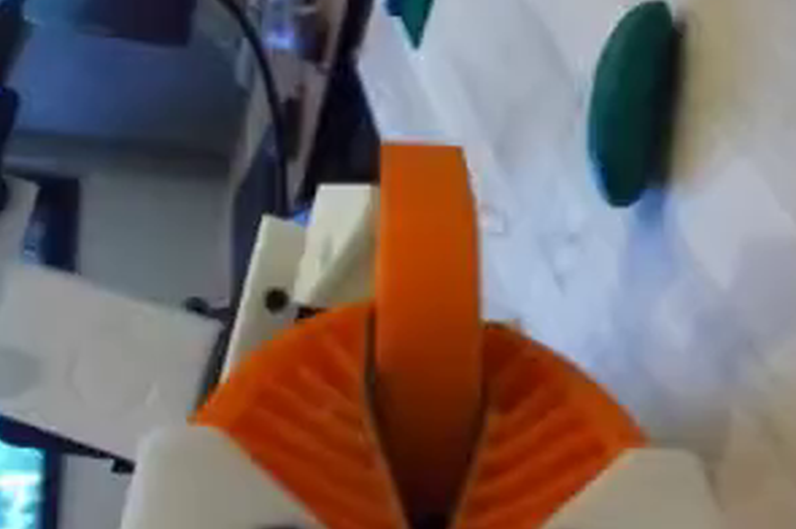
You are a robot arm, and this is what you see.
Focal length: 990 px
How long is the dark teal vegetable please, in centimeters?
Best guess, 9.3 cm.
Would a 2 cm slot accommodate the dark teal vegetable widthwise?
No.
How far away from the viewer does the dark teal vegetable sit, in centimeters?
Its depth is about 43.9 cm.
